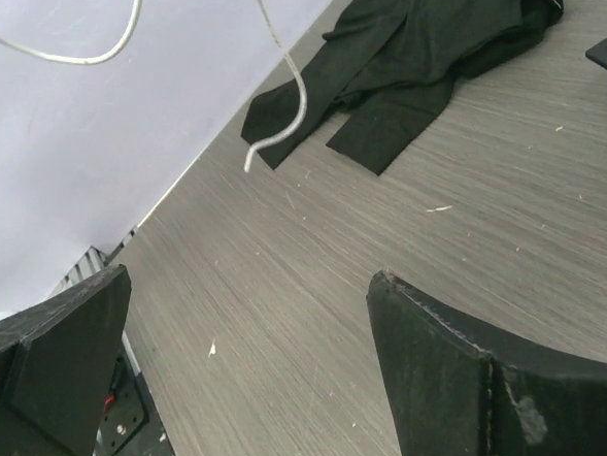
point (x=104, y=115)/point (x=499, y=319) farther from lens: point (x=104, y=115)
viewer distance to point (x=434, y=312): 4.3 inches
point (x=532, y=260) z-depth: 14.9 inches
